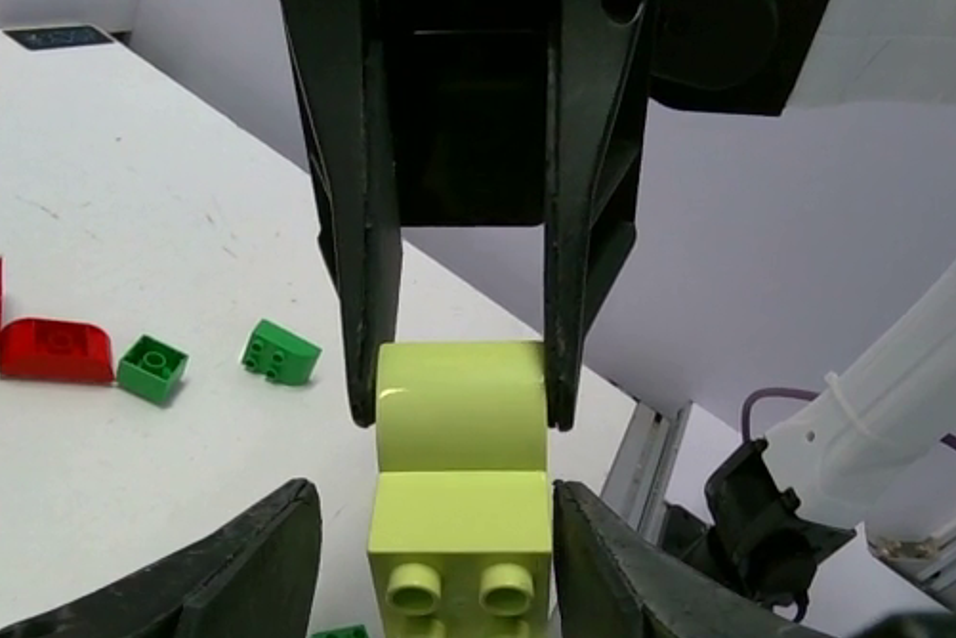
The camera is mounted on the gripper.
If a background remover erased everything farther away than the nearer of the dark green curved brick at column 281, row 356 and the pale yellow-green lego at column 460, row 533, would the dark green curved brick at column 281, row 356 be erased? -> Yes.
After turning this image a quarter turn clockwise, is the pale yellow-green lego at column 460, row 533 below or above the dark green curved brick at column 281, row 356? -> Below.
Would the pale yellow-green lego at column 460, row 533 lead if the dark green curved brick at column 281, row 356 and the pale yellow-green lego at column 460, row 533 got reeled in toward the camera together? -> Yes.
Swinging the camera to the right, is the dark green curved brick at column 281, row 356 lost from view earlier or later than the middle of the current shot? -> Earlier.
